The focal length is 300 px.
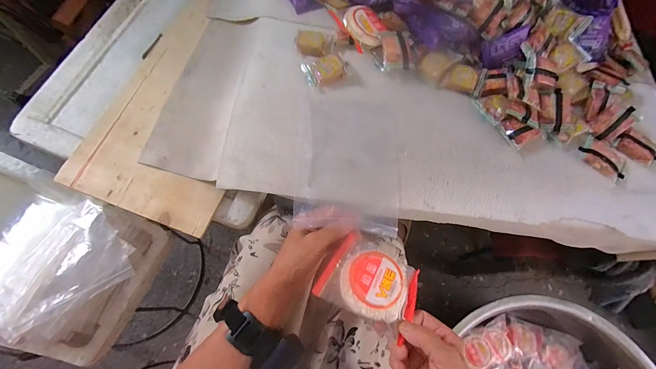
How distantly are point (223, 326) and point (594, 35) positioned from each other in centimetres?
68.0

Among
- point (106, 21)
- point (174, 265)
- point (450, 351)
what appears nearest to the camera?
point (450, 351)

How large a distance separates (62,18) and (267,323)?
2.361 ft

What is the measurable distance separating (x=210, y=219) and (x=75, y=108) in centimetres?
27.5

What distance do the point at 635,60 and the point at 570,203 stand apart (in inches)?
12.19

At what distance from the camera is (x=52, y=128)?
1.451 ft

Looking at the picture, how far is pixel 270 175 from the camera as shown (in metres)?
0.40

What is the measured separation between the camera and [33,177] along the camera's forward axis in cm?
42.6

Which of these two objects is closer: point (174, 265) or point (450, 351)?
point (450, 351)

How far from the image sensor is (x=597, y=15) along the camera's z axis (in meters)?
0.47

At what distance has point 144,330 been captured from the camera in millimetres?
723

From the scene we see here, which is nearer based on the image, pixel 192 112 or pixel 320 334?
pixel 320 334

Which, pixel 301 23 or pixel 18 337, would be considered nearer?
pixel 18 337

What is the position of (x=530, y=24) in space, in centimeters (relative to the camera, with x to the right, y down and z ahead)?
(31.4, -24.8, 46.6)

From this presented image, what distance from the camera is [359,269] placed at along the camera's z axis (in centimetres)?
34.4

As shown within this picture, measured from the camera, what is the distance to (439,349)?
0.987ft

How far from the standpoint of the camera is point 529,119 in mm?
435

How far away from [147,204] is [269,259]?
0.19 metres

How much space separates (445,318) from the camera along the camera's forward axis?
0.83m

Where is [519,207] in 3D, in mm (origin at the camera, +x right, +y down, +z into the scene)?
(266, 32, 418)

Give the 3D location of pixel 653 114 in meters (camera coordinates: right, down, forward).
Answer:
(0.532, -0.114, 0.492)

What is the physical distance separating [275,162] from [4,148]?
0.93 meters

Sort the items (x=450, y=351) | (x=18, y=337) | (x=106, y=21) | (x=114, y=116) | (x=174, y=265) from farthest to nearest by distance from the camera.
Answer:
(x=174, y=265) → (x=106, y=21) → (x=114, y=116) → (x=18, y=337) → (x=450, y=351)
